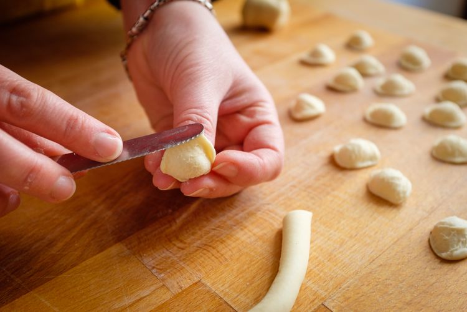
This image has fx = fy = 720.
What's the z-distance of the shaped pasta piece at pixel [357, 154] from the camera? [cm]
43.1
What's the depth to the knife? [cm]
34.0
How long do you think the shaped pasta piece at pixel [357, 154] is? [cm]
2.7
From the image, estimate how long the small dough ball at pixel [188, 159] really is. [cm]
2.8
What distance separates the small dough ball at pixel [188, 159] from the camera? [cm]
35.2
